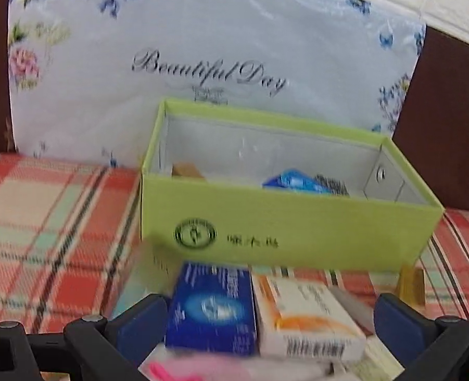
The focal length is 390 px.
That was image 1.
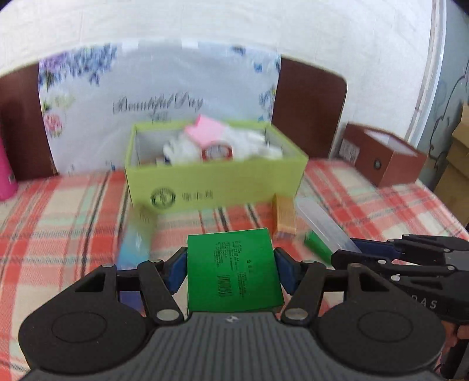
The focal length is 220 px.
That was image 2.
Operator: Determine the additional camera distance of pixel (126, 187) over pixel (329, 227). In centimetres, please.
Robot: Around 17.1 cm
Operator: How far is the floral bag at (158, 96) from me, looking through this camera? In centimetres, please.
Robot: Around 35.8 cm
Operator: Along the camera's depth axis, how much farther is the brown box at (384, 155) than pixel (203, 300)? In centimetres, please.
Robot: Around 32.5 cm
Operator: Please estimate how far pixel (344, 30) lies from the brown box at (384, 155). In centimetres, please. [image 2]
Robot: Around 33.8 cm
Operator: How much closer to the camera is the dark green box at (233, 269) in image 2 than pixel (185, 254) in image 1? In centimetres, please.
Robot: 21.1 cm
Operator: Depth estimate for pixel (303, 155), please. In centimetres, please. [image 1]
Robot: Around 46.6 cm
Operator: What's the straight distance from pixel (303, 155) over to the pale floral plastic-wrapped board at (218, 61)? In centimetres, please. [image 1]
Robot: Around 15.3 cm
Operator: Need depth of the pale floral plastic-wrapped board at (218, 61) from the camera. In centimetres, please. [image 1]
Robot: Around 41.3 cm
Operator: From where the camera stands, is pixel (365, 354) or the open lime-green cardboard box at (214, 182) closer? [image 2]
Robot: Pixel (365, 354)
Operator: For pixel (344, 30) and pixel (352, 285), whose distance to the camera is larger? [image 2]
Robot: Pixel (344, 30)
